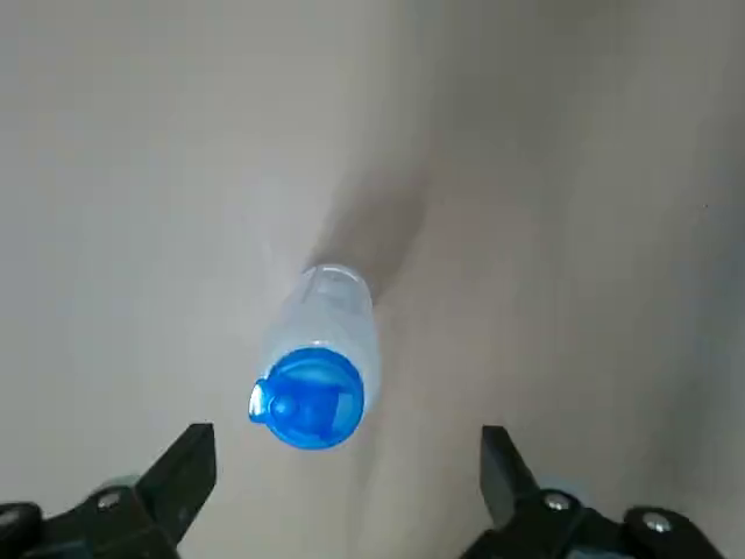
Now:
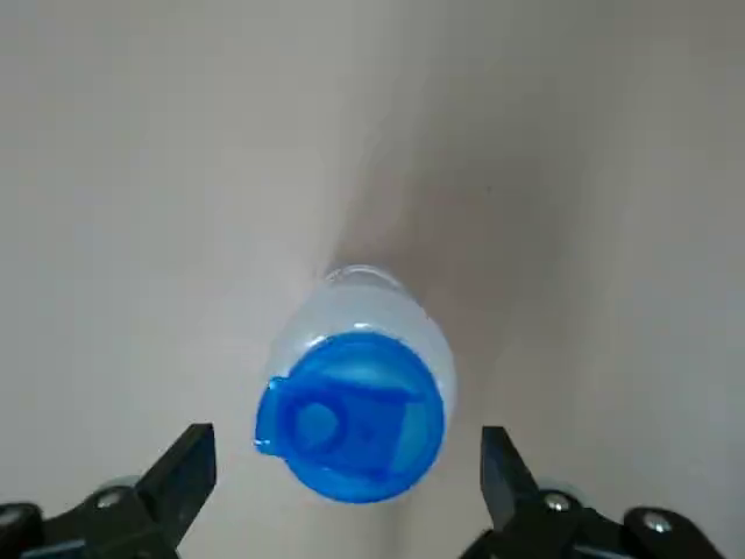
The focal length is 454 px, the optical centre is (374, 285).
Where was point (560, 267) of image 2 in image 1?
[490, 266]
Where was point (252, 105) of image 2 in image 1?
[239, 138]
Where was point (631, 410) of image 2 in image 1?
[545, 376]
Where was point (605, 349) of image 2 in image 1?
[526, 330]
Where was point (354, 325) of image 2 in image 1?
[312, 342]
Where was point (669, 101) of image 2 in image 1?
[581, 132]
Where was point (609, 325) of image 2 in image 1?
[529, 311]
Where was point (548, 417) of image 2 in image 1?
[480, 382]
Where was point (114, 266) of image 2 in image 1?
[133, 268]
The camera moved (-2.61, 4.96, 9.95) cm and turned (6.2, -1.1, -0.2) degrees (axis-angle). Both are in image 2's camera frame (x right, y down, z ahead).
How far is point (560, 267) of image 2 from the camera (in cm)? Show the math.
In image 1: (490, 266)
Lens distortion: small
With the camera's turn undone = (490, 266) rotated by (-6.2, 1.1, 0.2) degrees = (499, 316)
Parallax in x = 499 - 560 = -61 px
Pixels from centre = 499 - 374 = 125 px
Depth = (focal length * move right - pixels from centre * move ahead) / parallax = (454 * (-2.61) - 125 * 9.95) / (-61) = (-1184.94 - 1243.75) / (-61) = -2428.69 / (-61) = 39.8 cm
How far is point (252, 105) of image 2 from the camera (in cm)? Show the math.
In image 1: (239, 138)
Lens distortion: small
With the camera's turn undone = (239, 138) rotated by (-6.2, 1.1, 0.2) degrees = (253, 191)
Parallax in y = 191 - 105 = 86 px
Pixels from centre = 191 - 285 = -94 px
Depth = (focal length * move down - pixels from centre * move ahead) / parallax = (454 * 4.96 - (-94) * 9.95) / 86 = (2251.84 - (-935.3)) / 86 = 3187.14 / 86 = 37.1 cm
